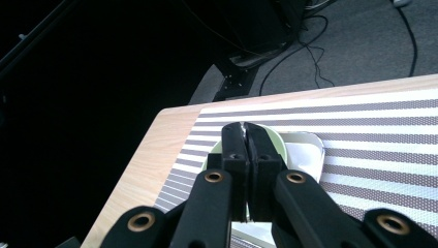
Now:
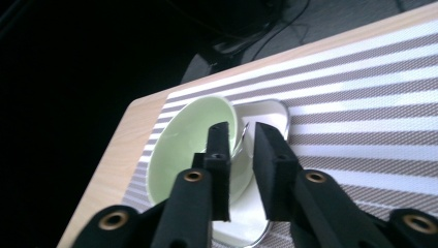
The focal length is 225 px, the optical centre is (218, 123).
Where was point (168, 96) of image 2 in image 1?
[201, 111]
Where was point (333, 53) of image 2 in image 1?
[362, 99]
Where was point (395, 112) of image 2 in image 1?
[413, 157]
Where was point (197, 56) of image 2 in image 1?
[213, 66]
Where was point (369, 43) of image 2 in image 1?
[394, 96]
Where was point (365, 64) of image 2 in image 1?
[389, 113]
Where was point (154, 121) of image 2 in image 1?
[187, 132]
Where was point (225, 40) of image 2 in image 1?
[242, 54]
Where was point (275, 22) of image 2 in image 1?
[291, 42]
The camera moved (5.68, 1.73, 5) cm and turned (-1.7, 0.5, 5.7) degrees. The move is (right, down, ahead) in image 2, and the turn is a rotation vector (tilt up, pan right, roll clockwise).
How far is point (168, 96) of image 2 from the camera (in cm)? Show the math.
Match in image 1: (201, 111)
Lens distortion: small
Without the rotation = (201, 111) rotated by (1.7, -0.5, -5.7) degrees = (198, 106)
Parallax in x = 198 − 168 = 30 px
Pixels from centre = 198 − 218 = -20 px
Depth = (focal length × move right − pixels from centre × move ahead) / parallax = (225 × 5.68 − (-20) × 5) / 30 = (1278 − (-100)) / 30 = 1378 / 30 = 45.9 cm
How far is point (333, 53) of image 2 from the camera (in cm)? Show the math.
Match in image 1: (362, 99)
Lens distortion: small
Without the rotation = (362, 99) rotated by (1.7, -0.5, -5.7) degrees = (356, 78)
Parallax in y = 78 − 53 = 25 px
Pixels from centre = 78 − 123 = -45 px
Depth = (focal length × move down − pixels from centre × move ahead) / parallax = (225 × 1.73 − (-45) × 5) / 25 = (389.25 − (-225)) / 25 = 614.25 / 25 = 24.6 cm
